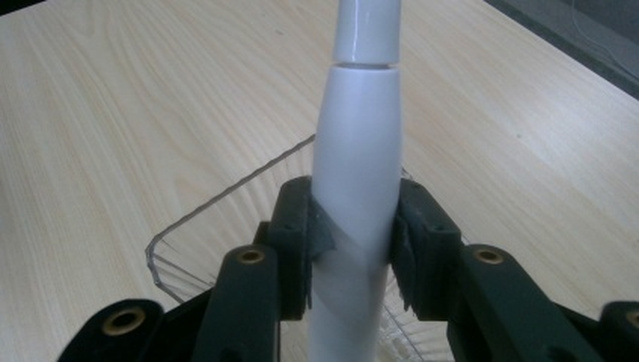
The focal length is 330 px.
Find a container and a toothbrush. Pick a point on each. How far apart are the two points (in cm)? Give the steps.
Container: pixel (195, 219), depth ≈ 22.8 cm
Toothbrush: pixel (357, 174), depth ≈ 8.1 cm
Difference in the image plane ≈ 10.0 cm
Depth difference = 22.8 − 8.1 = 14.7 cm
Straight-line distance = √(difference in the image plane² + depth difference²) = √(10.0² + 14.7²) = 17.8 cm
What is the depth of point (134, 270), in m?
0.212
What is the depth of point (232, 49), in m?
0.310
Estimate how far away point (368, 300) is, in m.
0.093
